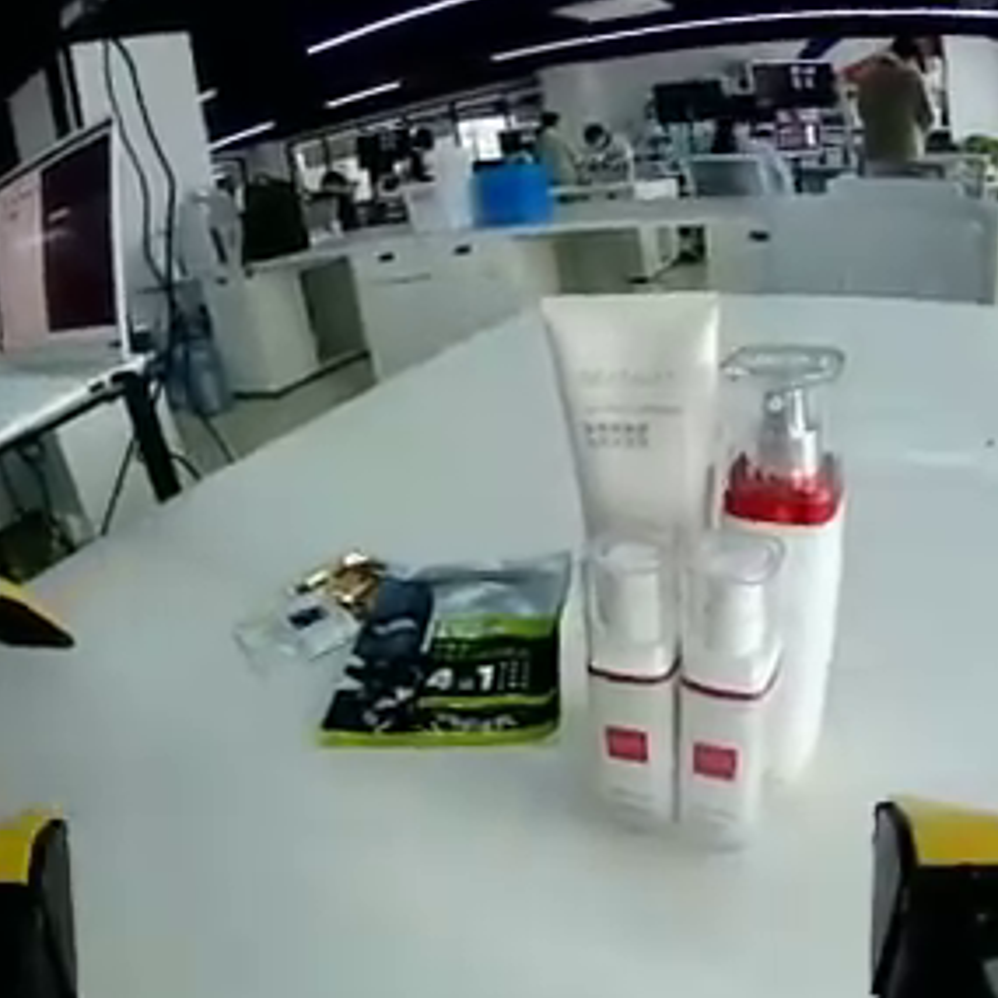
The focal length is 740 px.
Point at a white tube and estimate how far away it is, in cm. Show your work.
Position in the image: (635, 355)
Edges: (569, 418), (712, 413)
Size in the image = √((712 - 569)² + (418 - 413)²) = 143 px
True size ≈ 4.9 cm
Distance = focal length × true size / size in the image = 740 × 4.9 / 143 = 25.4 cm
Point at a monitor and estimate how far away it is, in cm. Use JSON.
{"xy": [61, 292], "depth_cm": 66.7}
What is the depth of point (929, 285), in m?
0.997
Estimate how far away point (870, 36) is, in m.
3.972
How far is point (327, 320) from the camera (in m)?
3.813
